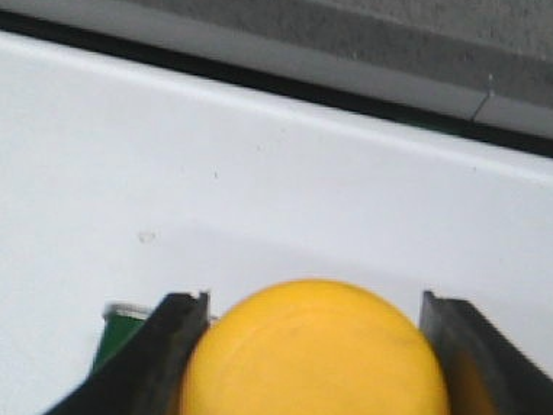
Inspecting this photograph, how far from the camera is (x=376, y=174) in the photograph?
0.442m

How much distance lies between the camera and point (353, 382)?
98 millimetres

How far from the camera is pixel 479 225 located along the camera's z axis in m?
0.435

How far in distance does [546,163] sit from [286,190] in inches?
6.95

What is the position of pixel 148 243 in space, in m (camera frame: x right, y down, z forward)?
(-0.071, 0.020, 0.404)

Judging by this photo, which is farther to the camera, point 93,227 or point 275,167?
point 275,167

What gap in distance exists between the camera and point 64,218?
40.4 centimetres

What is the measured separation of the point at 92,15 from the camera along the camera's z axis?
0.439 meters

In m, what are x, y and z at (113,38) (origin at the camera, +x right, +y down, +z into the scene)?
(-0.104, -0.109, 0.460)

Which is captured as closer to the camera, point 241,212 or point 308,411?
point 308,411

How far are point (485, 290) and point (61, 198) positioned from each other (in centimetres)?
25.0

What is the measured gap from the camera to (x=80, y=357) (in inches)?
14.55

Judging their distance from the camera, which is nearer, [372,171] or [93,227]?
[93,227]

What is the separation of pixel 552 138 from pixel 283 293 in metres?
0.398

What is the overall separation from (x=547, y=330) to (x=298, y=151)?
18.1 cm

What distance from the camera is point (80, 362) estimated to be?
36.8cm

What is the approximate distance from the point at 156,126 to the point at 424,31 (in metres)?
0.171

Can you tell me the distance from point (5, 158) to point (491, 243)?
0.952ft

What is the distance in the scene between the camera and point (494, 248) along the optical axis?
429mm

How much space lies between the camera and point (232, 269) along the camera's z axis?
1.322 ft

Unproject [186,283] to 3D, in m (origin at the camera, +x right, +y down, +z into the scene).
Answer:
(-0.049, 0.042, 0.396)

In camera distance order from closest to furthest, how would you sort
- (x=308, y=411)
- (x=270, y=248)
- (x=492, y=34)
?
1. (x=308, y=411)
2. (x=492, y=34)
3. (x=270, y=248)

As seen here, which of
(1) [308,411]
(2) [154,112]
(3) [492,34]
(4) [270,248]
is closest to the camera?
(1) [308,411]
